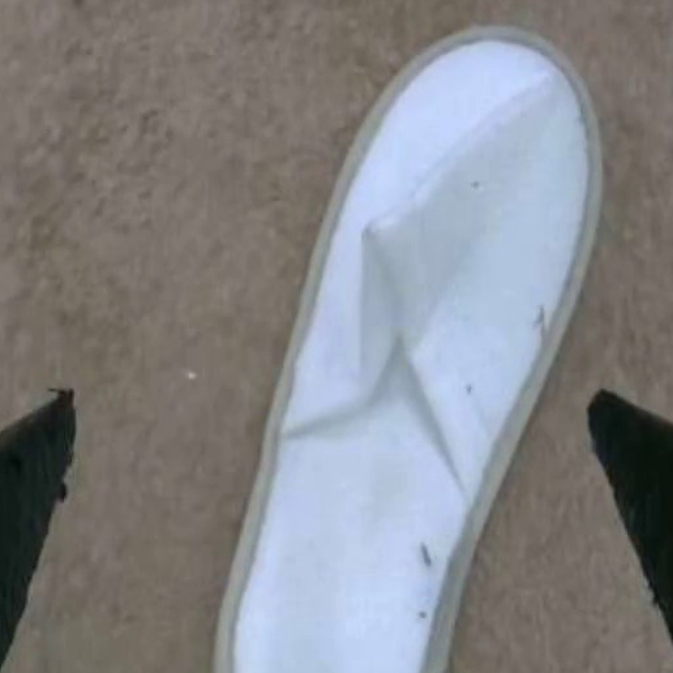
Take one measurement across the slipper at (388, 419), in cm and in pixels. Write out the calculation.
True span: about 9.7 cm
Edge pixels: (278, 381), (510, 461)
Span in the image = sqrt((510 - 278)^2 + (461 - 381)^2) = 245 px
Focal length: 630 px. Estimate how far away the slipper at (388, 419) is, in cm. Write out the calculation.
Distance from the camera = focal length * true span / span in the image = 630 * 9.7 / 245 = 24.9 cm
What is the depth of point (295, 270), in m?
0.285
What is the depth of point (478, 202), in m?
0.251
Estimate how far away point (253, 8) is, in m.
0.321
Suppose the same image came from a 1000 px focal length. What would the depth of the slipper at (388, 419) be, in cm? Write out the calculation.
Distance from the camera = focal length * true span / span in the image = 1000 * 9.7 / 245 = 39.6 cm
